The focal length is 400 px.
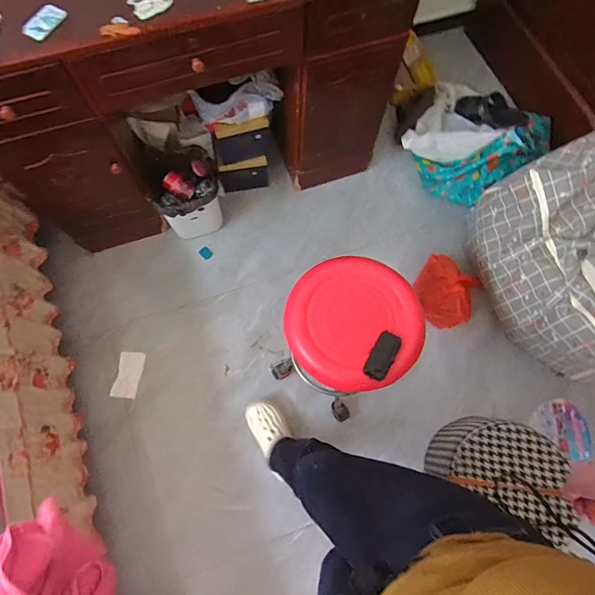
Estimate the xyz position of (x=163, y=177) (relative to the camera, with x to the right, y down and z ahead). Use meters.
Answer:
(-0.447, -0.402, 1.327)

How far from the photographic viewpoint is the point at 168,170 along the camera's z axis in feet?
4.33

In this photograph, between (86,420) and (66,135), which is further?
(86,420)

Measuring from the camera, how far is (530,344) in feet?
4.02

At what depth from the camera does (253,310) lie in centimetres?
139.8

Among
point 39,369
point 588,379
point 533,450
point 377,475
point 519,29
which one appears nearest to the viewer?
point 377,475

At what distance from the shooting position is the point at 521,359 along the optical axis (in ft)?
4.49

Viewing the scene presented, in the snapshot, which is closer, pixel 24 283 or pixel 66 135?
pixel 66 135

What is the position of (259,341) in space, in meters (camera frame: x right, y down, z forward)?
(-0.132, 0.153, 1.382)

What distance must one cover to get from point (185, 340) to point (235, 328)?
17.6 cm

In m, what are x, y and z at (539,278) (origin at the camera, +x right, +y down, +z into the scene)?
(0.687, -0.054, 1.130)

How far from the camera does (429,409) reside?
4.363 ft

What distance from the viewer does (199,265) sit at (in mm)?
1471

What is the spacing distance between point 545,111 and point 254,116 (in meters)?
1.20

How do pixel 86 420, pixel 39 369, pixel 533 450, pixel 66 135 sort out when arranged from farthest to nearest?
pixel 86 420 > pixel 39 369 > pixel 66 135 > pixel 533 450

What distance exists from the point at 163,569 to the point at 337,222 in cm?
131.2

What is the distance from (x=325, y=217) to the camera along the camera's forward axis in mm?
1586

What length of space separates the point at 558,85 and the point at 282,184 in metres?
1.08

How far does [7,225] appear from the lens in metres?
1.19

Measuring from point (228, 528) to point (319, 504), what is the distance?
0.65m

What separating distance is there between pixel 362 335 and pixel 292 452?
35.8 centimetres

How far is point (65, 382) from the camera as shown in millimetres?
1231

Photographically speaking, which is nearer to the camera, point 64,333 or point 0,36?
point 0,36
